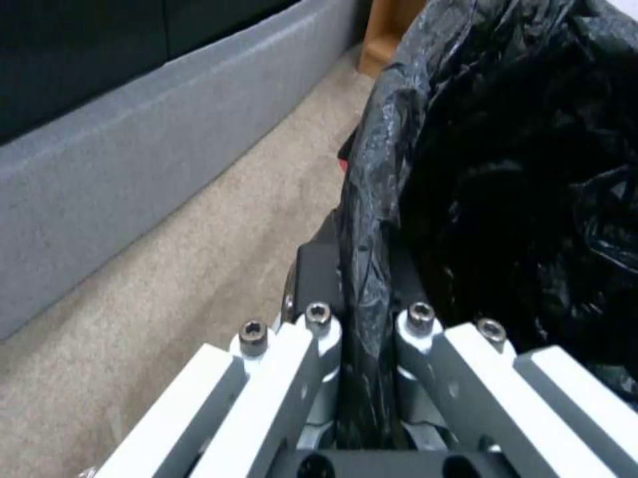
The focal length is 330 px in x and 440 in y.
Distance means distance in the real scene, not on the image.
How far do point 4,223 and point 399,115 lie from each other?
414mm

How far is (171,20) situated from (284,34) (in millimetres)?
263

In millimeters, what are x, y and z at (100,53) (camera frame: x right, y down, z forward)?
(-253, -161, 372)

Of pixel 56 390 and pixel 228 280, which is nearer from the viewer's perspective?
pixel 56 390

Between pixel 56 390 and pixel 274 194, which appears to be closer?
pixel 56 390

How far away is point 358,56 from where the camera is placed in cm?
108.5

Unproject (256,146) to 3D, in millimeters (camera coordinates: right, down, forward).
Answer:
(-138, -152, 716)

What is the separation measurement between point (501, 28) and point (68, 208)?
18.03 inches

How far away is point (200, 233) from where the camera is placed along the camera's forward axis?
1.831ft

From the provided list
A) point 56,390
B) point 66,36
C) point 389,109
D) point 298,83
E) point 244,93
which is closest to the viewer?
point 389,109

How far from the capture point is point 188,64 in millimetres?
489

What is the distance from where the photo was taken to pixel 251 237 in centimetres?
57.7

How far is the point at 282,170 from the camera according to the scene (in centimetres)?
69.6

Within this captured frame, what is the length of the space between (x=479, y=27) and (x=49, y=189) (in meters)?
0.43

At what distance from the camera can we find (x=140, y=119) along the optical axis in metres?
0.43

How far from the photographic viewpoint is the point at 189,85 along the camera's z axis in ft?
1.57

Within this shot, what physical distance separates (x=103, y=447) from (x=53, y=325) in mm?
150

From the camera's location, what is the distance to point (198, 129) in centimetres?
53.4

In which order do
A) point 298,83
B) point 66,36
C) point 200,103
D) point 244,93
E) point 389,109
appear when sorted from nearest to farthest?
point 389,109, point 66,36, point 200,103, point 244,93, point 298,83

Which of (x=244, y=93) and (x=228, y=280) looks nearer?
(x=228, y=280)

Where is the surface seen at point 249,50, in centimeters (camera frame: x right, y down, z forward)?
(-12.4, -25.2, 57.8)

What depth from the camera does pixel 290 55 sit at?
706 mm

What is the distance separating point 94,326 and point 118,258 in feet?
0.29
